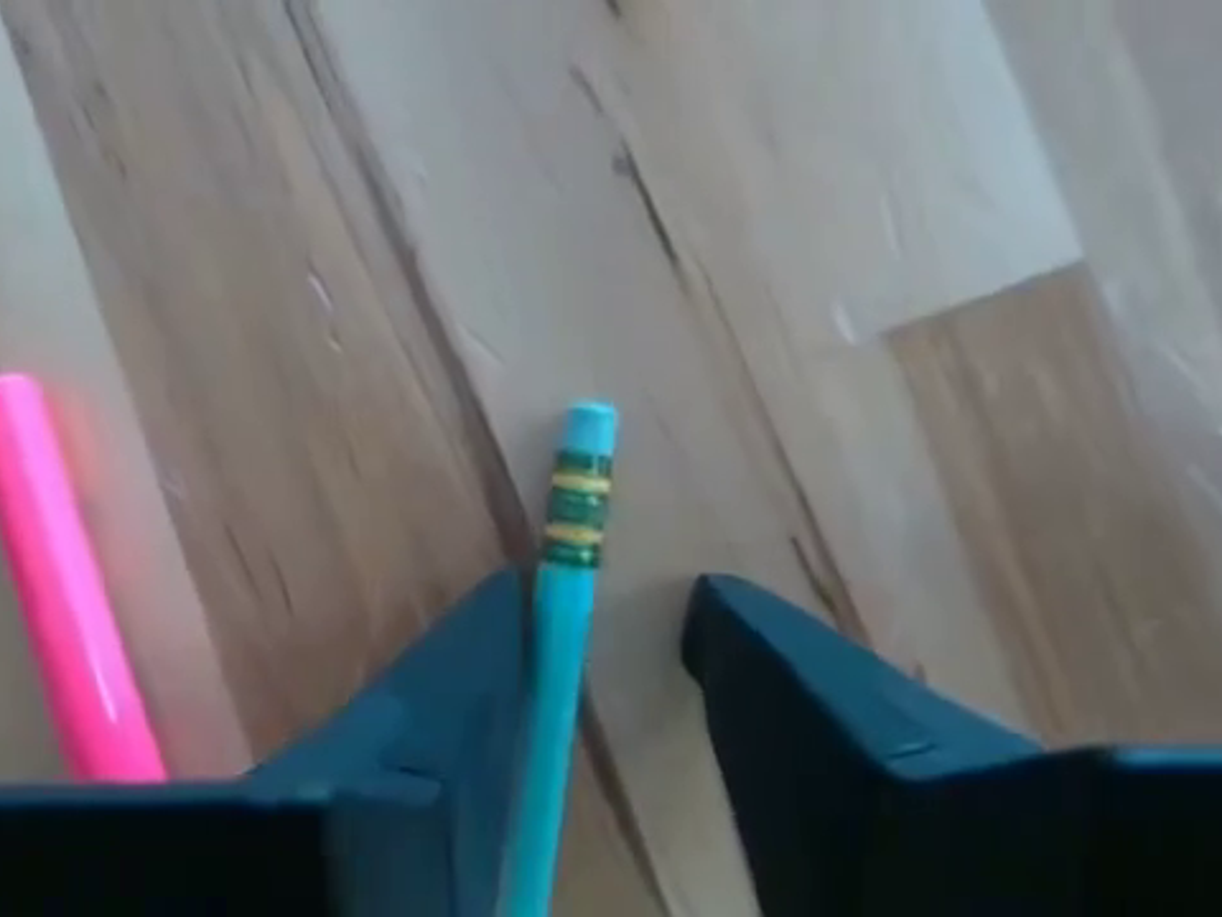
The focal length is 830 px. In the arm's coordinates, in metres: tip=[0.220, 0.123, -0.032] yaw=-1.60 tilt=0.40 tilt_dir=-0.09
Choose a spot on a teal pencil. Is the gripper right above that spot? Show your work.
Teal pencil: pixel (579, 497)
Going straight down, the gripper lands at: (599, 604)
Error right in the image ≈ -0.003 m
Error up in the image ≈ 0.014 m
Image right, in the arm's axes = (cos(yaw), sin(yaw)) = (cos(-1.60), sin(-1.60)) = (-0.029, -1.000)
Image up, in the arm's axes = (-sin(yaw), cos(yaw)) = (1.000, -0.029)
Move = error right * image right + error up * image up = -0.003 * (-0.029, -1.000) + 0.014 * (1.000, -0.029) = (0.014, 0.003) m
New position = tip + move = (0.220, 0.123) + (0.014, 0.003) = (0.234, 0.126) m
Distance to move = sqrt(0.014^2 + 0.003^2) = 0.014 m
Lined up (within 0.02 m)? 0.014 < 0.02, so yes
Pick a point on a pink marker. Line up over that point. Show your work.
Pink marker: pixel (54, 587)
Going straight down, the gripper lands at: (599, 604)
Error right in the image ≈ -0.062 m
Error up in the image ≈ 0.004 m
Image right, in the arm's axes = (cos(yaw), sin(yaw)) = (cos(-1.60), sin(-1.60)) = (-0.029, -1.000)
Image up, in the arm's axes = (-sin(yaw), cos(yaw)) = (1.000, -0.029)
Move = error right * image right + error up * image up = -0.062 * (-0.029, -1.000) + 0.004 * (1.000, -0.029) = (0.006, 0.062) m
New position = tip + move = (0.220, 0.123) + (0.006, 0.062) = (0.226, 0.185) m
Distance to move = sqrt(0.006^2 + 0.062^2) = 0.062 m
Lined up already (within 0.02 m)? 0.062 >= 0.02, so no
